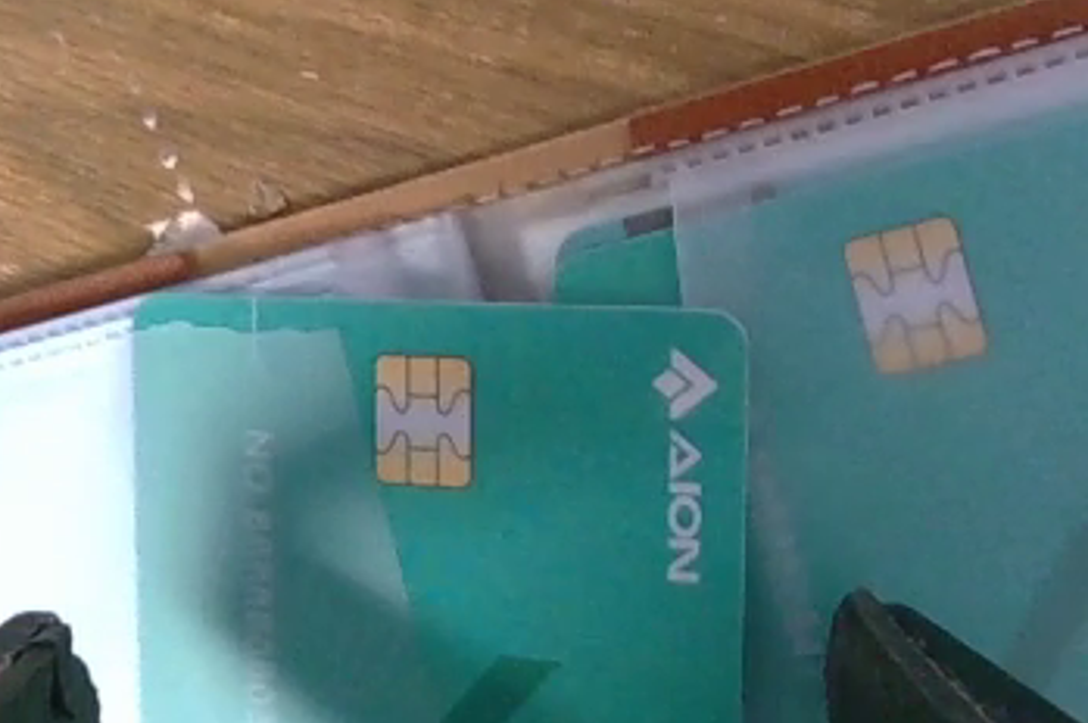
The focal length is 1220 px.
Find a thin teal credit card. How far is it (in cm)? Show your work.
Pixel: (441, 537)
Opposite edges: (141, 649), (740, 649)
Span in the image = 740 - 141 = 599 px
Physical span ≈ 5.4 cm
Distance from the camera = focal length × physical span / span in the image = 1220 × 5.4 / 599 = 11.0 cm
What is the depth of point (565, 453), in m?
0.099
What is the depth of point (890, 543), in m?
0.095
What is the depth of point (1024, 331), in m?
0.092
